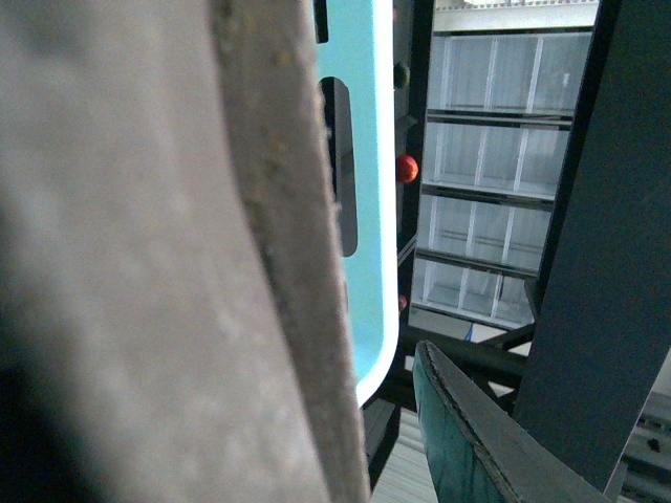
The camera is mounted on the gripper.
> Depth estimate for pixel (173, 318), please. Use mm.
63 mm
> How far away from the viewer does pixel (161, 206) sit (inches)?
2.5 in
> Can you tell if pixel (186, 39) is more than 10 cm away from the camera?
Nope
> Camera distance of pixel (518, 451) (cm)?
6.6 cm
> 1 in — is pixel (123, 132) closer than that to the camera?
Nope
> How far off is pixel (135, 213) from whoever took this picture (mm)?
61 mm
